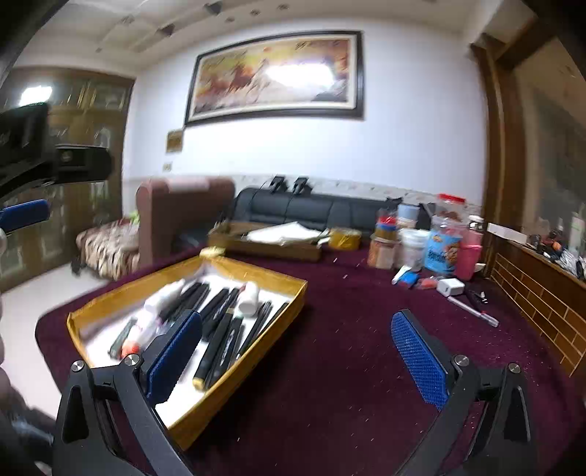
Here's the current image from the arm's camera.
closest between the tray at (234, 381) and the black sofa at (311, 211): the tray
depth at point (119, 143): 222.4 cm
greater camera distance (the white adapter at (451, 286), the markers at (220, 330)): the white adapter
distant one of the pen at (473, 311), point (439, 397): the pen at (473, 311)
point (114, 268) depth from viewpoint: 140.2 cm
the white bottle at (249, 298) depth: 32.4 cm
point (321, 102) depth from viewpoint: 166.2 cm
further back: point (415, 395) or point (466, 349): point (466, 349)
